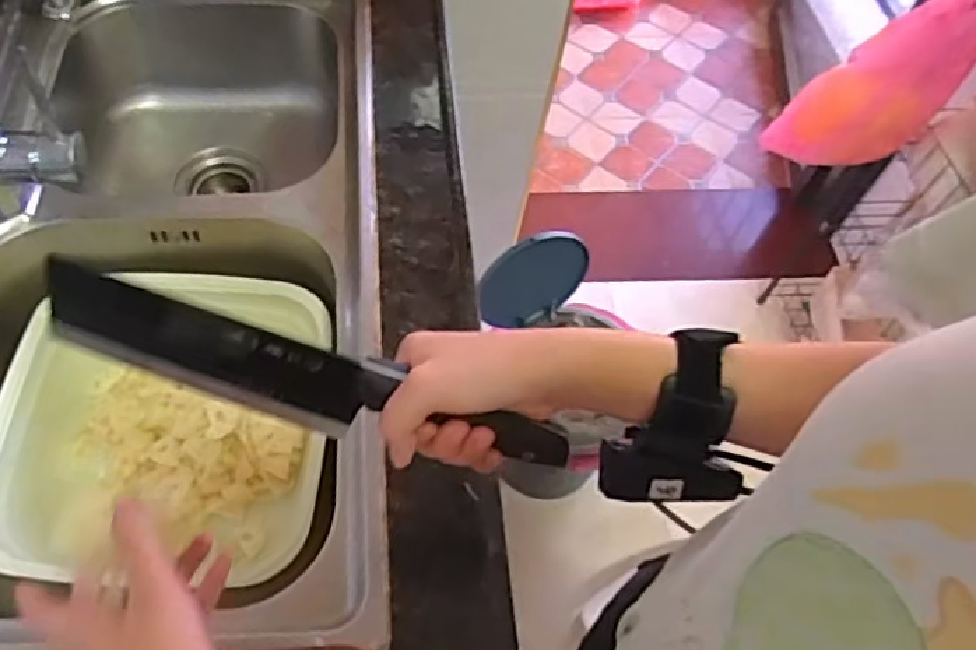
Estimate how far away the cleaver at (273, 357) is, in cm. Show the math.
Edge pixels: (46, 295), (565, 466)
True span ≈ 30.5 cm
Apparent span = sqrt((565 - 46)^2 + (466 - 295)^2) = 546 px
Focal length ≈ 790 px
Depth = focal length * true span / apparent span = 790 * 30.5 / 546 = 44.1 cm
